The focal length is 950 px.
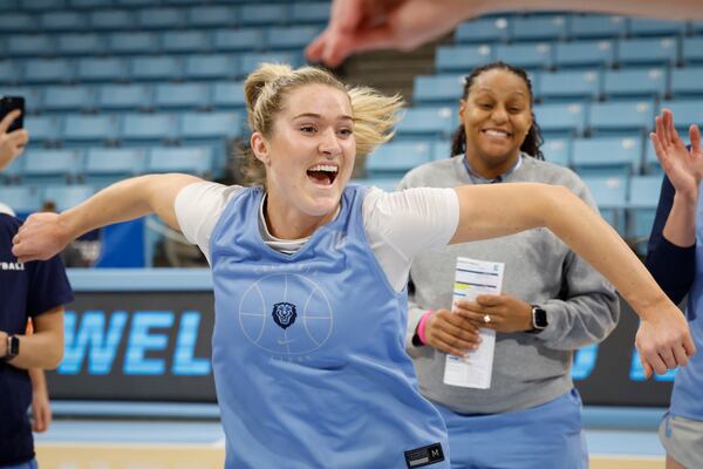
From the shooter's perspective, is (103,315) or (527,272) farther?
(103,315)

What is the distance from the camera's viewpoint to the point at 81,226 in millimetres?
2516

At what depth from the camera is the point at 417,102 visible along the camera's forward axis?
11.2 metres

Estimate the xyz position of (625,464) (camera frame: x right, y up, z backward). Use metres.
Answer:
(1.46, -1.23, -5.05)

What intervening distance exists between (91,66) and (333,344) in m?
12.4

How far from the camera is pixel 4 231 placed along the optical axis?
293cm

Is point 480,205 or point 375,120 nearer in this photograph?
point 480,205

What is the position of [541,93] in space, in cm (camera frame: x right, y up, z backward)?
(214, 158, -1064)

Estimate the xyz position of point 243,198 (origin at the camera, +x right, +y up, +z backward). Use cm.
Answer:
(-27, 9, -238)

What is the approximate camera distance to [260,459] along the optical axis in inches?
83.3

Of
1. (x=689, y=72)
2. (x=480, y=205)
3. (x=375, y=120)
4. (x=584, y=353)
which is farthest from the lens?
(x=689, y=72)

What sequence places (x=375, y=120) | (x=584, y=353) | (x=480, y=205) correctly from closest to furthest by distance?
(x=480, y=205) < (x=375, y=120) < (x=584, y=353)

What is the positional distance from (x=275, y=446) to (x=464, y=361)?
0.84 meters

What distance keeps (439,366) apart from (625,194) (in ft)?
20.7

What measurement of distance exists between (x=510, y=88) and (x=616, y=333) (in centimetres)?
321

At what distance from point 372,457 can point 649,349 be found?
0.64 m

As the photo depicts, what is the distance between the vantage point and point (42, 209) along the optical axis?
938 cm

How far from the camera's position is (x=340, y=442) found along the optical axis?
208 centimetres

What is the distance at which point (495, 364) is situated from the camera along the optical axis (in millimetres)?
2812

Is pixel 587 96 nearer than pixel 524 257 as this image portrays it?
No

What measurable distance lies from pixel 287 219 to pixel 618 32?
33.6 feet

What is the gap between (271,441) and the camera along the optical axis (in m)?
2.11

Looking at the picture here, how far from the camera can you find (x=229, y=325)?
2.17 m
